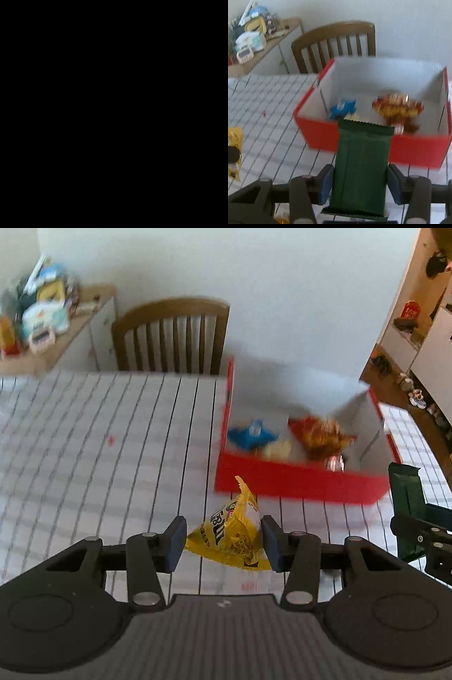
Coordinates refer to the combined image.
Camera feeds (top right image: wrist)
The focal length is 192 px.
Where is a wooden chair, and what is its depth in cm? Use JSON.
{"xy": [336, 43], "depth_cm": 99.9}
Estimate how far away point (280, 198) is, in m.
0.082
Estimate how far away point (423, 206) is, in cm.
6.7
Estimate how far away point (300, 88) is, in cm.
57.7
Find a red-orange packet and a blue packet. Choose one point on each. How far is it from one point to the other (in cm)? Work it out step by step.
Red-orange packet: at (396, 108), depth ≈ 38.5 cm
Blue packet: at (343, 108), depth ≈ 42.3 cm
Gap across the image ≈ 11.2 cm
Depth gap = 42.3 - 38.5 = 3.8 cm
Total distance = √(gap across the image² + depth gap²) = √(11.2² + 3.8²) = 11.8 cm
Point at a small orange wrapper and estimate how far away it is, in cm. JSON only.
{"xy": [282, 218], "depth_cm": 28.6}
